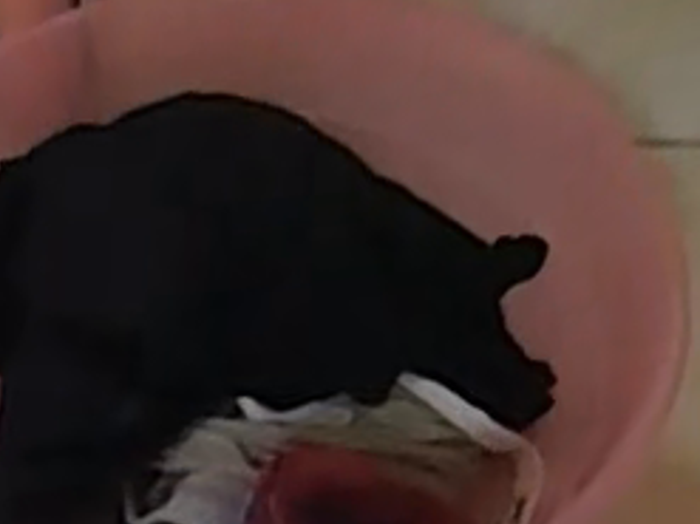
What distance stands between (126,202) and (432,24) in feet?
0.596

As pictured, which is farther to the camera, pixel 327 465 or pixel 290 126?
pixel 290 126

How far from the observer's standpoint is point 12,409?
2.318 feet

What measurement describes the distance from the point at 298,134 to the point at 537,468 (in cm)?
18.8

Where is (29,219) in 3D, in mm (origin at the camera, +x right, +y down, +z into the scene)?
(-144, -19, 749)

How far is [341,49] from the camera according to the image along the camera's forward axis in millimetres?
802

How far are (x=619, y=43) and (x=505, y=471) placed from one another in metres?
0.239

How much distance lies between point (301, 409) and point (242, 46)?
0.187 meters

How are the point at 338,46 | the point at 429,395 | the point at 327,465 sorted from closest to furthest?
1. the point at 327,465
2. the point at 429,395
3. the point at 338,46

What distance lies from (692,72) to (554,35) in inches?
2.88

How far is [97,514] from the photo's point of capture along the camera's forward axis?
0.689 metres

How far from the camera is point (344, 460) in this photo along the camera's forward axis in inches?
25.12

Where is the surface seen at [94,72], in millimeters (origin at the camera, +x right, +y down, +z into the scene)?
(-117, -87, 767)

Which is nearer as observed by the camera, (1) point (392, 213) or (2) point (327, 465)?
(2) point (327, 465)

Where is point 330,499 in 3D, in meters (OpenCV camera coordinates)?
(-0.008, 0.091, 0.635)

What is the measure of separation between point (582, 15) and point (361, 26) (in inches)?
4.60

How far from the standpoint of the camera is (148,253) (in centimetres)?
75.1

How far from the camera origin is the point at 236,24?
30.94 inches

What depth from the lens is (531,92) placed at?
2.781 ft

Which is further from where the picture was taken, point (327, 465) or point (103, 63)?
point (103, 63)

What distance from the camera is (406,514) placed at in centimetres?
63.5

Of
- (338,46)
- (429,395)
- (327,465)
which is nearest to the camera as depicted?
(327,465)

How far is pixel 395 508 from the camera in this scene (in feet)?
2.082
